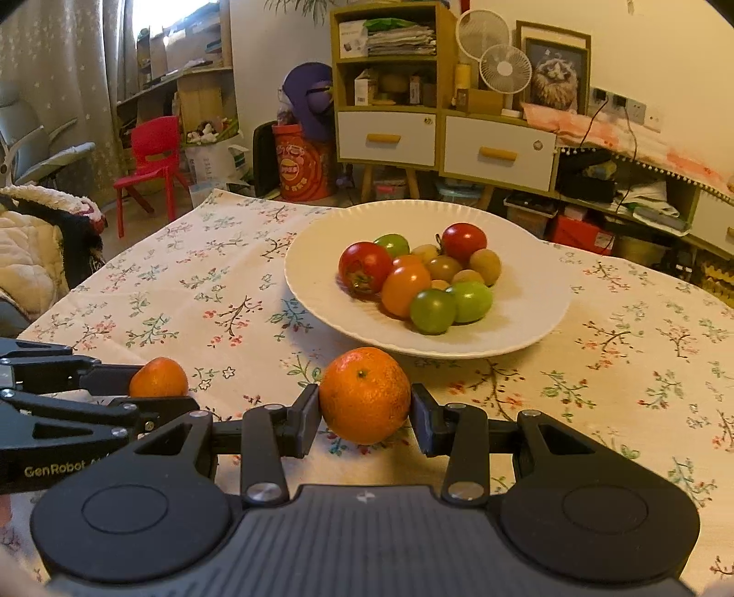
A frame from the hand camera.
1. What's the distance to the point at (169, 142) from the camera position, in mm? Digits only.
1306
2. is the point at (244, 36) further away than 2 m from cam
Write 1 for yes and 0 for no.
0
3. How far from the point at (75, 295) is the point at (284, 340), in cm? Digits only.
30.4
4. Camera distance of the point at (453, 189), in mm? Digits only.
1121
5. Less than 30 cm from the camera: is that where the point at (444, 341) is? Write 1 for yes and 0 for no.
1
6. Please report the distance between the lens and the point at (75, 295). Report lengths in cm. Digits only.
30.3
